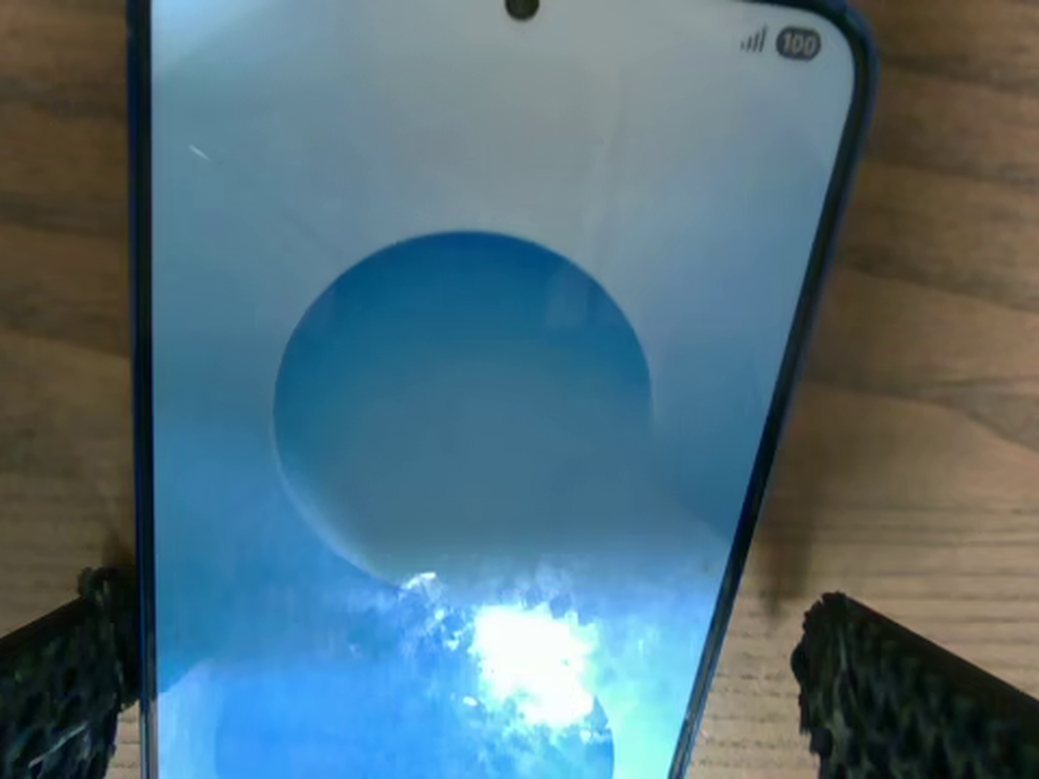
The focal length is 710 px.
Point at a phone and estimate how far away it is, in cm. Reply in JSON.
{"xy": [492, 197], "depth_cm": 7.5}
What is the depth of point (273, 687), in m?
0.092
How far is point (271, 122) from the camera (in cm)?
7.2
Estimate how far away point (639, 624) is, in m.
0.093
